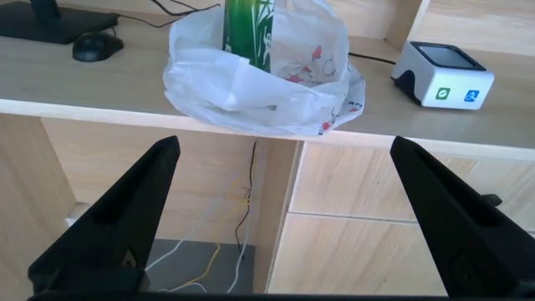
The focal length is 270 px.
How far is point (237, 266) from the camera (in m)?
1.084
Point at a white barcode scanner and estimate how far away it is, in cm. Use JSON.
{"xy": [441, 74], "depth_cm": 36.8}
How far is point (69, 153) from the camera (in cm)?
91.1
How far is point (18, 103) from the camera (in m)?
0.310
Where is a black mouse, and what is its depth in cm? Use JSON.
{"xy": [95, 46], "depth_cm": 39.5}
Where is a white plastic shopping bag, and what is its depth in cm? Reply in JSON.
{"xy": [260, 79], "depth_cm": 20.1}
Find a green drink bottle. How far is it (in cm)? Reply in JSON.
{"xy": [249, 30], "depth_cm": 31.7}
